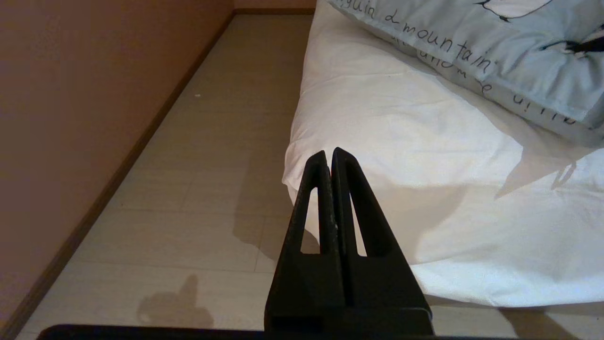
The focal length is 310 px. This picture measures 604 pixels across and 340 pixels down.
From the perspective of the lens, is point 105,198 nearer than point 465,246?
No

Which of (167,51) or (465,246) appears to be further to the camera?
(167,51)

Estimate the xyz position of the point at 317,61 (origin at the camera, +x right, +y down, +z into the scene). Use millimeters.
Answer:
(26, -215, 585)

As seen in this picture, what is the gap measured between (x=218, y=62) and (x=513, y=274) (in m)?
1.644

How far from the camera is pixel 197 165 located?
1.175 metres

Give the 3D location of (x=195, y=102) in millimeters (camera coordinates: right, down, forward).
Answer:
(-513, -342, 1453)

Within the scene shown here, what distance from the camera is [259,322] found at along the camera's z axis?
0.805 meters

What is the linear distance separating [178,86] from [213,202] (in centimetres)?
76.3

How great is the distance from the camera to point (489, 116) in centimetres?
41.6

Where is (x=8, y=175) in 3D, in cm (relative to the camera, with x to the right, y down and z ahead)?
(-72.9, 0.3, 75.1)

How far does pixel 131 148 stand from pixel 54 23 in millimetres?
468

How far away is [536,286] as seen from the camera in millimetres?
497

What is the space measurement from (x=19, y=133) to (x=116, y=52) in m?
0.465

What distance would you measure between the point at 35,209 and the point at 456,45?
3.472 feet

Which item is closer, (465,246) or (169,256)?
(465,246)

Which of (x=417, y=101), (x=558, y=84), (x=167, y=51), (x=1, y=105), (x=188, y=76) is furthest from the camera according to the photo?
(x=188, y=76)

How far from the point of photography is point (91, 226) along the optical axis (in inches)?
39.72

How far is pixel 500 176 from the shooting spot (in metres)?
0.400

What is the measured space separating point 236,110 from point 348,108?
1.033 m

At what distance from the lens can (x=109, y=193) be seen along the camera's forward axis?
107.9 cm

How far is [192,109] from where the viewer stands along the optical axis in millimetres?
1414

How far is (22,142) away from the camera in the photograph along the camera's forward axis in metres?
0.779

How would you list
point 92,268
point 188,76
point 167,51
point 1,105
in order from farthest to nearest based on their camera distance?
point 188,76 → point 167,51 → point 92,268 → point 1,105
